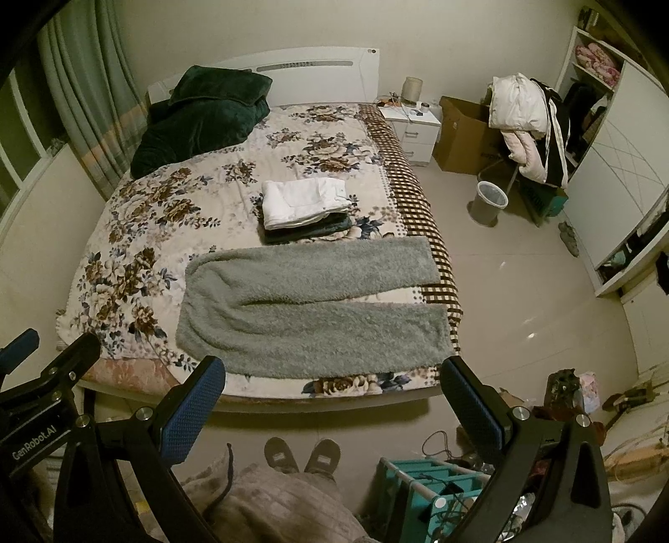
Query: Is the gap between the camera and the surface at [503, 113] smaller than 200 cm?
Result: Yes.
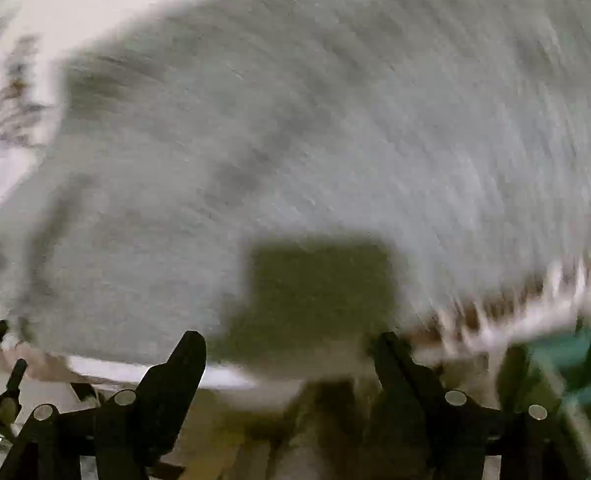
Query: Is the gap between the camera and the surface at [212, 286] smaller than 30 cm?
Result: Yes.
